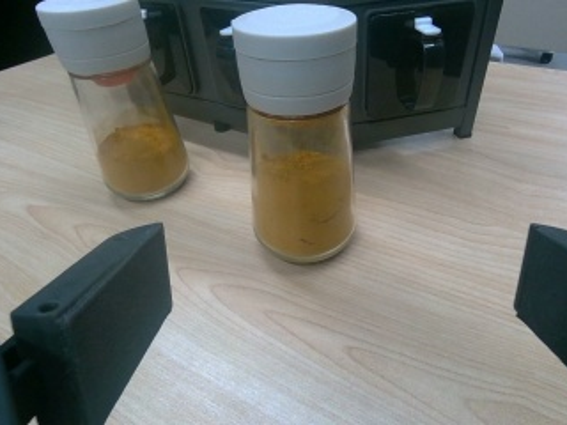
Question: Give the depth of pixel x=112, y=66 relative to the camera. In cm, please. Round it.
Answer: 25

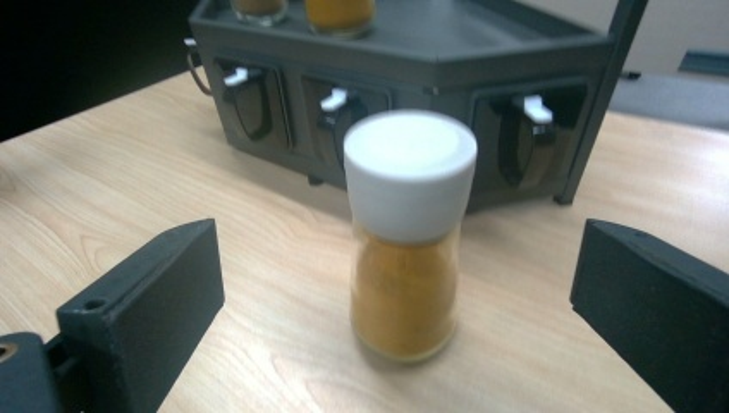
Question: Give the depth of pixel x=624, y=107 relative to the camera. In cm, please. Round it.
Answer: 187

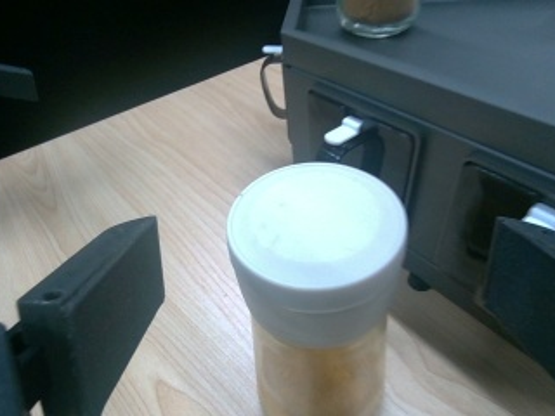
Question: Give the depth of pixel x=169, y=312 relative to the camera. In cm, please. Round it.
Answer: 27

